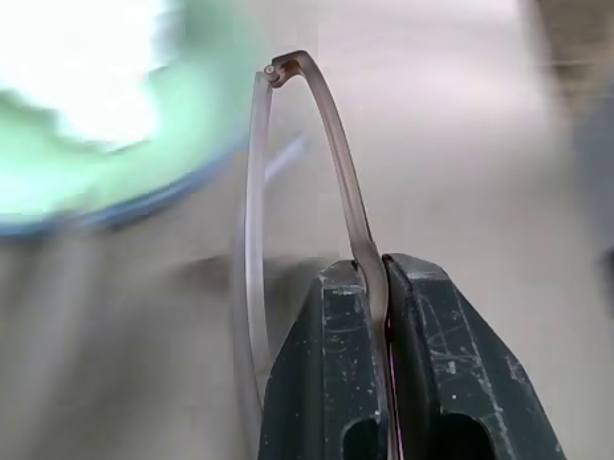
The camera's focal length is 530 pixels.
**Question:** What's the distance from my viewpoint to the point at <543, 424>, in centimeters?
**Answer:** around 6.2cm

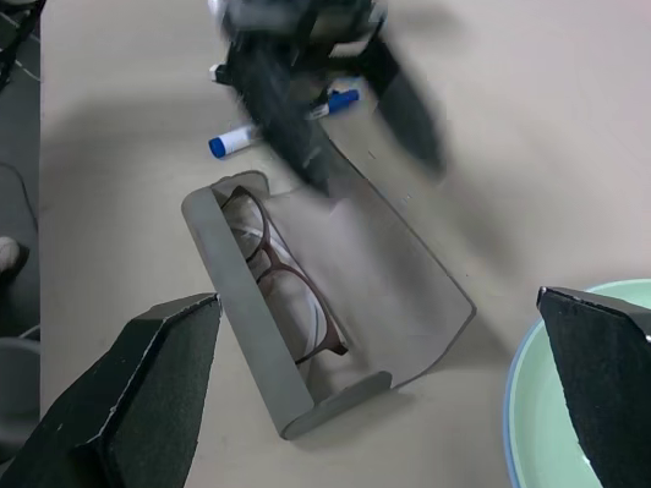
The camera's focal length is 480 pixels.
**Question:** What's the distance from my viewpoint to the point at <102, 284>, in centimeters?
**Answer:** around 28.9cm

